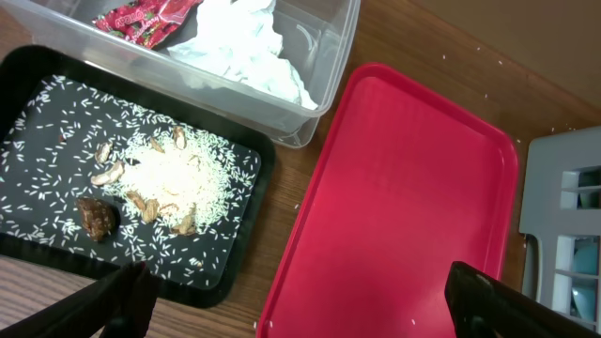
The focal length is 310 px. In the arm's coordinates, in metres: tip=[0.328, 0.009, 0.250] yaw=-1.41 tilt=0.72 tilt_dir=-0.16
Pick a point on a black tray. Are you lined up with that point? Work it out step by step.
Black tray: pixel (34, 64)
Going straight down, the gripper lands at: (238, 247)
Gap right in the picture: about -0.214 m
Gap up in the picture: about 0.180 m
Picture right, in the arm's axes = (cos(yaw), sin(yaw)) = (cos(-1.41), sin(-1.41)) = (0.160, -0.987)
Picture up, in the arm's axes = (-sin(yaw), cos(yaw)) = (0.987, 0.160)
Move = gap right * picture right + gap up * picture up = -0.214 * (0.160, -0.987) + 0.180 * (0.987, 0.160) = (0.143, 0.240) m
Target = tip + move = (0.328, 0.009) + (0.143, 0.240) = (0.471, 0.249) m
Length of the move = sqrt(0.143^2 + 0.240^2) = 0.279 m
Lined up (within 0.02 m)? 0.279 >= 0.02, so no
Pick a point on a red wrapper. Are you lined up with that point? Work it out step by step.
Red wrapper: pixel (145, 20)
Going straight down, the gripper lands at: (238, 247)
Gap right in the picture: about -0.122 m
Gap up in the picture: about 0.256 m
Picture right, in the arm's axes = (cos(yaw), sin(yaw)) = (cos(-1.41), sin(-1.41)) = (0.160, -0.987)
Picture up, in the arm's axes = (-sin(yaw), cos(yaw)) = (0.987, 0.160)
Move = gap right * picture right + gap up * picture up = -0.122 * (0.160, -0.987) + 0.256 * (0.987, 0.160) = (0.233, 0.161) m
Target = tip + move = (0.328, 0.009) + (0.233, 0.161) = (0.561, 0.170) m
Length of the move = sqrt(0.233^2 + 0.161^2) = 0.283 m
Lined up (within 0.02 m)? 0.283 >= 0.02, so no
